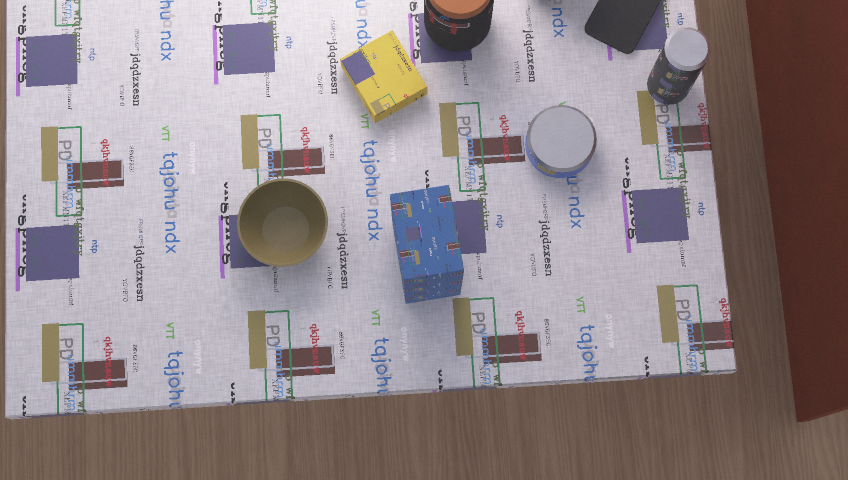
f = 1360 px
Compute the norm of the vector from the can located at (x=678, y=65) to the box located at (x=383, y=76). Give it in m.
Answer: 0.36
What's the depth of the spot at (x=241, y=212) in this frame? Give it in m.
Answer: 1.62
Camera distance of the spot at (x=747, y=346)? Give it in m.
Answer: 2.46
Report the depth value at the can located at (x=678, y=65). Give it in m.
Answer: 1.56
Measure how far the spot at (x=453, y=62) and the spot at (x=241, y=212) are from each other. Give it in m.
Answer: 0.33
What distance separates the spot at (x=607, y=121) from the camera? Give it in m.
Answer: 1.69
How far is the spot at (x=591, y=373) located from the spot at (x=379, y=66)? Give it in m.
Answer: 0.45
